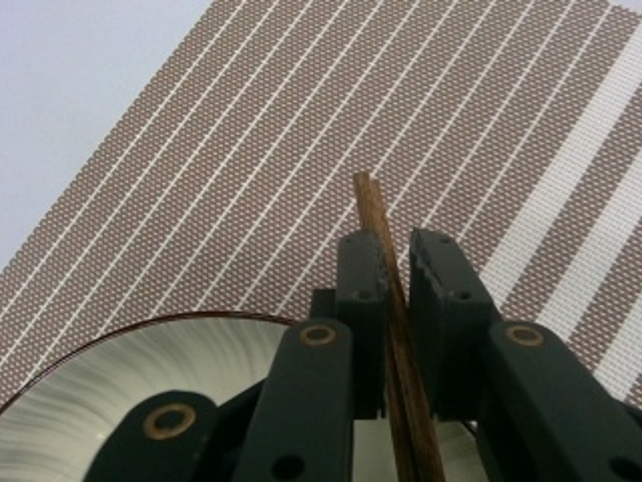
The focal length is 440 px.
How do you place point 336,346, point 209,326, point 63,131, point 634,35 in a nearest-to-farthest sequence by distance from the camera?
1. point 336,346
2. point 209,326
3. point 634,35
4. point 63,131

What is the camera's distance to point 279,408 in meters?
0.059

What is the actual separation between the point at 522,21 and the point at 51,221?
0.199 metres

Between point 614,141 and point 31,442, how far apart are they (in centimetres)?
21.1

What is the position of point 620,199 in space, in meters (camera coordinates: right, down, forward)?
(0.101, -0.014, 0.139)

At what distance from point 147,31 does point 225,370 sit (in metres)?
0.148

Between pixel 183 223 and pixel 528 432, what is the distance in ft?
0.461

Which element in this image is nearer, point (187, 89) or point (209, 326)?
point (209, 326)

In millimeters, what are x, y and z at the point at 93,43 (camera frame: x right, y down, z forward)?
(-98, -86, 195)

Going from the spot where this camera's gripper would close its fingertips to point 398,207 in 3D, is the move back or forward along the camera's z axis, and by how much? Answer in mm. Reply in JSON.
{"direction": "forward", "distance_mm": 42}

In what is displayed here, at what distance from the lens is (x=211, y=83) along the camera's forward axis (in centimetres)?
17.9

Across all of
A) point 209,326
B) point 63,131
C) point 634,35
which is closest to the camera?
point 209,326

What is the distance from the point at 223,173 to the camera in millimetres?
170

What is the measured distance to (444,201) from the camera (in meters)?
0.151

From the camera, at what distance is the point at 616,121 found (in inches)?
5.68

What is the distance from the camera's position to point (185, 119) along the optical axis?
0.178 metres

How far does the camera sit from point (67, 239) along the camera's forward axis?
0.581ft

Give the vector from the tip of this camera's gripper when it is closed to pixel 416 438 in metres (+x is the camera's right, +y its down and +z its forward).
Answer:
(0.001, 0.033, -0.026)

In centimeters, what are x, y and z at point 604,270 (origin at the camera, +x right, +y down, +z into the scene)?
(9.3, 1.0, 13.5)

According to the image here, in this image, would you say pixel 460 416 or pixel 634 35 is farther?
pixel 634 35

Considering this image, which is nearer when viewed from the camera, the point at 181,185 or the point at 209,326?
the point at 209,326

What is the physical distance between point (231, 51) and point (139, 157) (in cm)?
5.7

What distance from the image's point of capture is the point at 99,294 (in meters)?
0.169

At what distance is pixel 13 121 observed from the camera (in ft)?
0.639

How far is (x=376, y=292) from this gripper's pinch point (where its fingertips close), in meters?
0.031

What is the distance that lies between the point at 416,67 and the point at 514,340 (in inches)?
4.88

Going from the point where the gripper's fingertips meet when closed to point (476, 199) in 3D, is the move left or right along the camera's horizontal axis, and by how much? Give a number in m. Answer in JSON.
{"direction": "right", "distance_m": 0.037}
